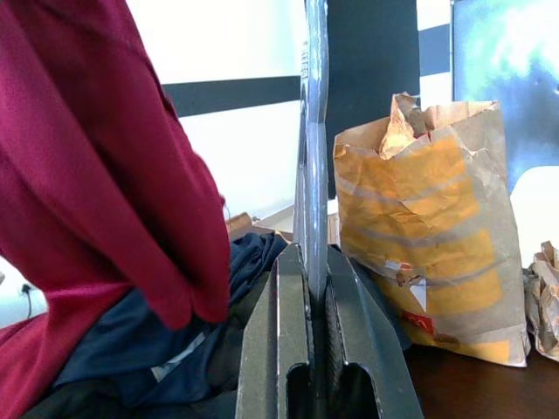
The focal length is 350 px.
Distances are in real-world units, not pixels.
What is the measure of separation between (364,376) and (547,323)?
451 millimetres

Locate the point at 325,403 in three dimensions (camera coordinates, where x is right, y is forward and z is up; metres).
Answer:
(0.009, 0.069, -0.040)

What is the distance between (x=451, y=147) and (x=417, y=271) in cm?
12.8

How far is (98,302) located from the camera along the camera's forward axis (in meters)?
0.244

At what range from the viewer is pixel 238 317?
0.288 metres

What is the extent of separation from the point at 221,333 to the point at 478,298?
26.4 cm

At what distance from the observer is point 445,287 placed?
35.7 centimetres

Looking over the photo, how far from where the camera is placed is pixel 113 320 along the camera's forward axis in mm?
238

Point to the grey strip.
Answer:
(313, 131)

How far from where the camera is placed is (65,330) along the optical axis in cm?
23.1

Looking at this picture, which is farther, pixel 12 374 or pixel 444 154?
pixel 444 154

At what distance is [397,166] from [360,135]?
13.3cm

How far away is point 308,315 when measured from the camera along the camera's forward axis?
0.245 ft

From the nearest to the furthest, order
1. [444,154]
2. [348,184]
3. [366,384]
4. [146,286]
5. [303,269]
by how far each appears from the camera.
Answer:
[366,384], [303,269], [146,286], [444,154], [348,184]

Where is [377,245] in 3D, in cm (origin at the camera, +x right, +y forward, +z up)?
(10.3, 37.5, -4.6)

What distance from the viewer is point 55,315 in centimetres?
23.5

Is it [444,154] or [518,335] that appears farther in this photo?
[518,335]

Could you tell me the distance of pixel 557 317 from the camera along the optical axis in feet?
1.264
